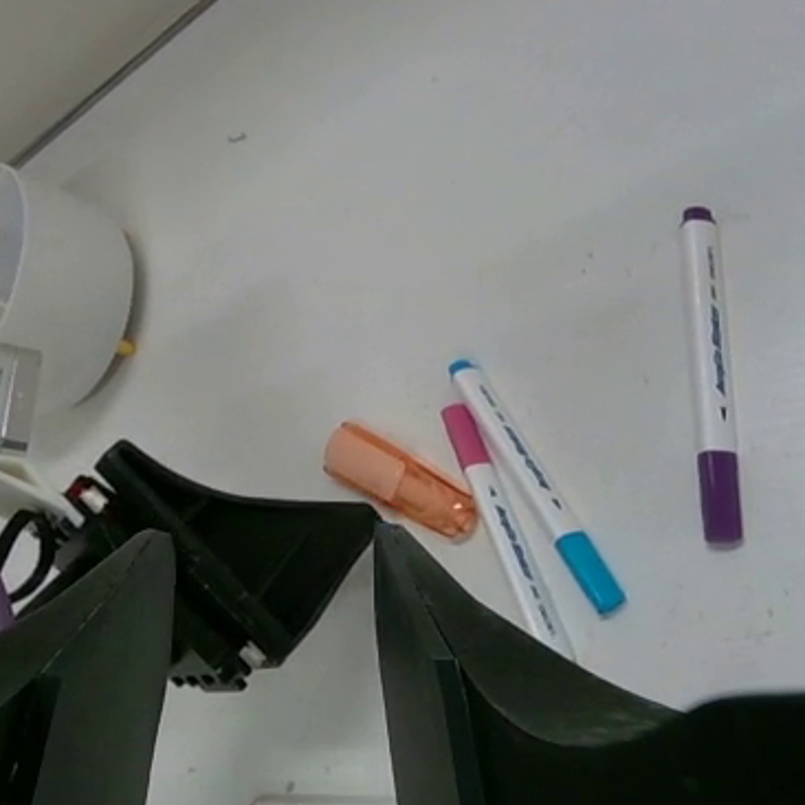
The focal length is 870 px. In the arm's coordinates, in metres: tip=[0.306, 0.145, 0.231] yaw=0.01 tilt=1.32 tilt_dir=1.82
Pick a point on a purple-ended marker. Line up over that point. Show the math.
Purple-ended marker: pixel (718, 438)
Where the gripper would land: (718, 642)
Offset right in the picture ~ 0.015 m
Offset up in the picture ~ 0.068 m
Picture right, in the arm's axes = (cos(yaw), sin(yaw)) = (cos(0.01), sin(0.01)) = (1.000, 0.010)
Picture up, in the arm's axes = (-sin(yaw), cos(yaw)) = (-0.010, 1.000)
Move = offset right * picture right + offset up * picture up = 0.015 * (1.000, 0.010) + 0.068 * (-0.010, 1.000) = (0.014, 0.068) m
Target = tip + move = (0.306, 0.145) + (0.014, 0.068) = (0.320, 0.213) m
Length of the move = sqrt(0.014**2 + 0.068**2) = 0.069 m
Lined up already (within 0.02 m)? 0.069 >= 0.02, so no
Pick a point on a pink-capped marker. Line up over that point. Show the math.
Pink-capped marker: pixel (511, 546)
Where the gripper would land: (718, 642)
Offset right in the picture ~ -0.070 m
Offset up in the picture ~ 0.044 m
Picture right, in the arm's axes = (cos(yaw), sin(yaw)) = (cos(0.01), sin(0.01)) = (1.000, 0.010)
Picture up, in the arm's axes = (-sin(yaw), cos(yaw)) = (-0.010, 1.000)
Move = offset right * picture right + offset up * picture up = -0.070 * (1.000, 0.010) + 0.044 * (-0.010, 1.000) = (-0.070, 0.043) m
Target = tip + move = (0.306, 0.145) + (-0.070, 0.043) = (0.236, 0.188) m
Length of the move = sqrt((-0.070)**2 + 0.043**2) = 0.082 m
Lined up already (within 0.02 m)? 0.082 >= 0.02, so no
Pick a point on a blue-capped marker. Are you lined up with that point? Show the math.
Blue-capped marker: pixel (535, 487)
Where the gripper would land: (718, 642)
Offset right in the picture ~ -0.056 m
Offset up in the picture ~ 0.066 m
Picture right, in the arm's axes = (cos(yaw), sin(yaw)) = (cos(0.01), sin(0.01)) = (1.000, 0.010)
Picture up, in the arm's axes = (-sin(yaw), cos(yaw)) = (-0.010, 1.000)
Move = offset right * picture right + offset up * picture up = -0.056 * (1.000, 0.010) + 0.066 * (-0.010, 1.000) = (-0.057, 0.065) m
Target = tip + move = (0.306, 0.145) + (-0.057, 0.065) = (0.249, 0.210) m
Length of the move = sqrt((-0.057)**2 + 0.065**2) = 0.086 m
Lined up (within 0.02 m)? 0.086 >= 0.02, so no
